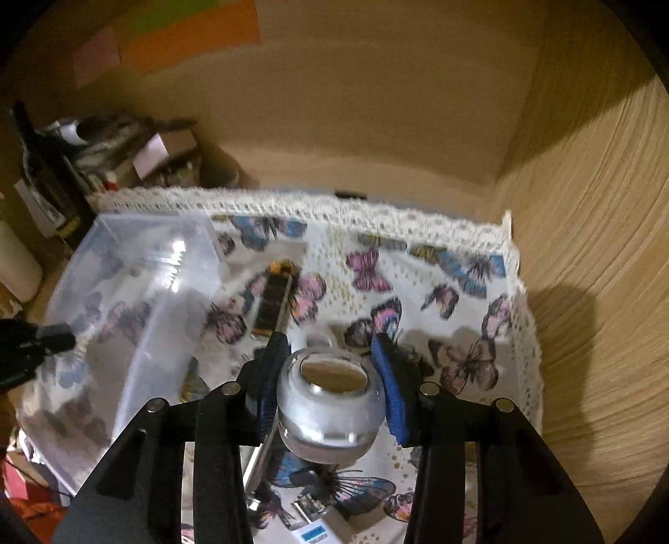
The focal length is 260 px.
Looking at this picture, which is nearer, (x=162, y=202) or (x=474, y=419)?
(x=474, y=419)

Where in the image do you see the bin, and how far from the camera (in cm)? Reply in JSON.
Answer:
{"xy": [126, 318], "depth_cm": 21.3}

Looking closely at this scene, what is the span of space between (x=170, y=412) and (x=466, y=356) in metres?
0.226

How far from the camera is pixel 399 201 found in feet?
1.137

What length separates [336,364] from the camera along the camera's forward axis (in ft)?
0.321

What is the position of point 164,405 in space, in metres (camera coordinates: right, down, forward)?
(-0.052, 0.041, 0.063)

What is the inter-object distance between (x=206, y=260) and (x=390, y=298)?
0.184m

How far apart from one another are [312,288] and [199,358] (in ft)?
0.408

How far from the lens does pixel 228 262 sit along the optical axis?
0.261m

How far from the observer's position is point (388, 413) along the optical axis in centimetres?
8.3

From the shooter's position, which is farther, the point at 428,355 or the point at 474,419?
the point at 428,355

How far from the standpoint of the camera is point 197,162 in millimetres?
306

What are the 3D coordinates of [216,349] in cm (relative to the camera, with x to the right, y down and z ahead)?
(-9.7, 6.3, 20.5)

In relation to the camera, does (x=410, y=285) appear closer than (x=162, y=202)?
Yes

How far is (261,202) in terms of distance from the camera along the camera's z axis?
29.1cm

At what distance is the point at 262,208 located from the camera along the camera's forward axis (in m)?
0.294

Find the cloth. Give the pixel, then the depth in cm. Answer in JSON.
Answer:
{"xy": [452, 293], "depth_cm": 23.9}

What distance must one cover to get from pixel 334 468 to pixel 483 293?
219mm

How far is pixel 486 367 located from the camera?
0.194 m
